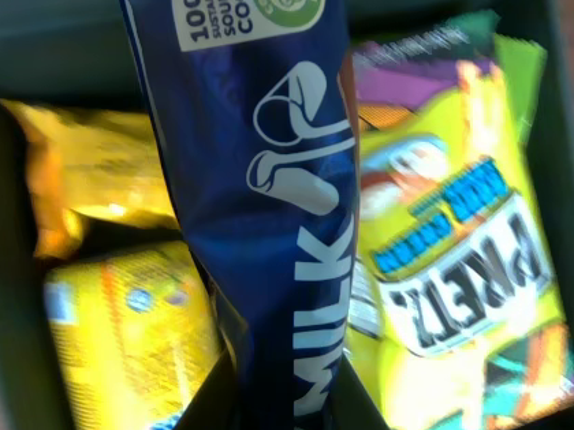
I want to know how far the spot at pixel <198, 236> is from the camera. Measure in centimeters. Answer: Approximately 6.3 centimeters.
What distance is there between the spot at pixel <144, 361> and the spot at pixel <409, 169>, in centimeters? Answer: Approximately 10.7 centimeters.
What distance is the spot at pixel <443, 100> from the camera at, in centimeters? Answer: It's 14.5 centimeters away.
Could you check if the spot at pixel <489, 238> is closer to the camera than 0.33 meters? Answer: Yes
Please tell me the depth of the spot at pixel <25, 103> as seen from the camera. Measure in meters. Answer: Approximately 0.160 meters.
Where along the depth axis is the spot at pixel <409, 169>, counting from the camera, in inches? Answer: Approximately 5.6 inches.
